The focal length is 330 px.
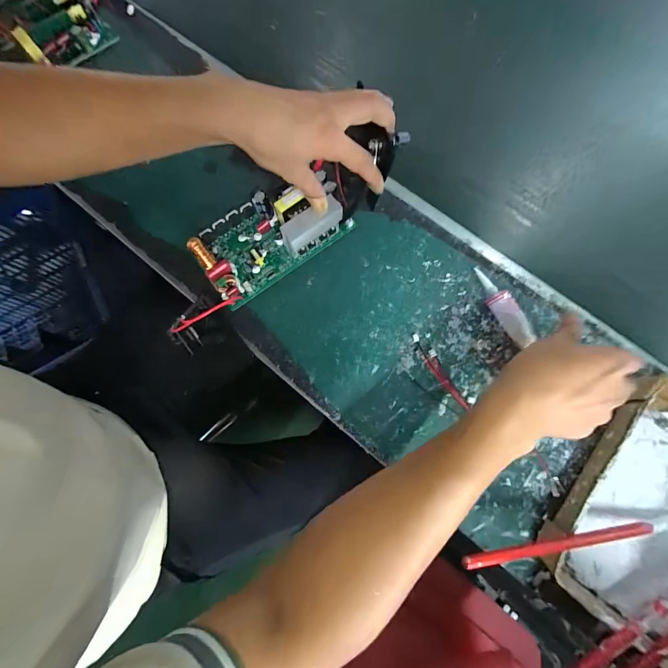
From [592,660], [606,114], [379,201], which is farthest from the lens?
[606,114]

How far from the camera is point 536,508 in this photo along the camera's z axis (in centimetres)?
34.7

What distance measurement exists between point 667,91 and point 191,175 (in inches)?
45.82

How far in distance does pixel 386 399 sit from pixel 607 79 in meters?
1.095

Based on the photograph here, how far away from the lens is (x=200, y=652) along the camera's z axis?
0.184 m

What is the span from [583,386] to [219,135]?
1.139ft

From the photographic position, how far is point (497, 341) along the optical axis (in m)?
0.382

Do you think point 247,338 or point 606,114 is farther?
point 606,114

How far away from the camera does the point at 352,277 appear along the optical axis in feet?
1.337

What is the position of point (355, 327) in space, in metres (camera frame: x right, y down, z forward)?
(0.025, -0.008, 0.393)

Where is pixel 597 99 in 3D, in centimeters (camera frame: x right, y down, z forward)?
(71.9, -64.0, 89.3)

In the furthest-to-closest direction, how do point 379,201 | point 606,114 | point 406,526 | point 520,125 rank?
point 520,125 → point 606,114 → point 379,201 → point 406,526

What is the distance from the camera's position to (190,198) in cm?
44.8

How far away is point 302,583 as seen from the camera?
0.227 m

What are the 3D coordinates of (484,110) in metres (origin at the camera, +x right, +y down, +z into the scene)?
(0.489, -0.727, 1.063)

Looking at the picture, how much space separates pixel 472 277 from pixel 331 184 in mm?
205

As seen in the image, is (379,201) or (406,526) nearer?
(406,526)

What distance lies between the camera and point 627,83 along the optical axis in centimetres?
84.4

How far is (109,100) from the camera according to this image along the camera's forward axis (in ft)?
0.862

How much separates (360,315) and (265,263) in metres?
0.135

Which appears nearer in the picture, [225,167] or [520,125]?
[225,167]

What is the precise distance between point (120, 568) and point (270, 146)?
0.392m

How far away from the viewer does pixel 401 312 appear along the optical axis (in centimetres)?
39.6
